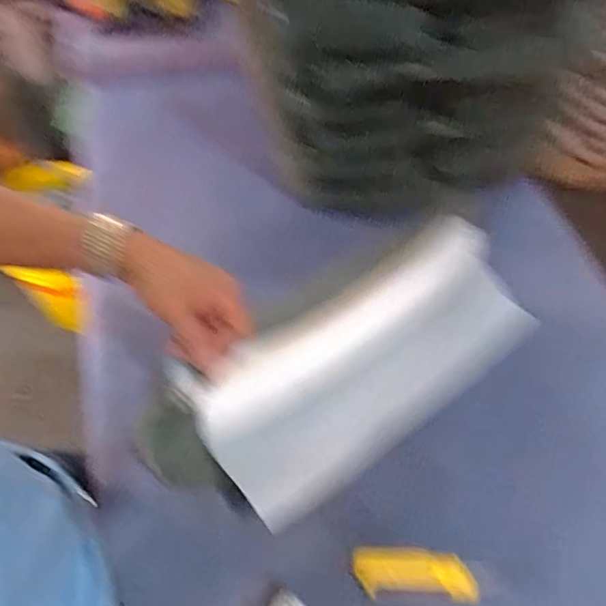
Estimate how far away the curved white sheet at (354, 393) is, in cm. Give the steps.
Edges: (211, 455), (498, 277)
True span ≈ 33.5 cm
Span in the image = √((498 − 211)² + (455 − 277)²) = 338 px
Focal length ≈ 530 px
Depth = focal length × true span / span in the image = 530 × 33.5 / 338 = 52.5 cm
